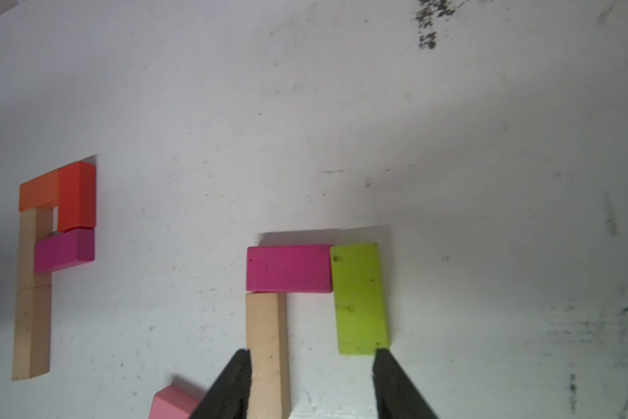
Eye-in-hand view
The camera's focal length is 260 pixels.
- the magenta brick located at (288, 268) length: 0.060 meters
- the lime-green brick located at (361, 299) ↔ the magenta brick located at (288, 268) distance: 0.051 meters
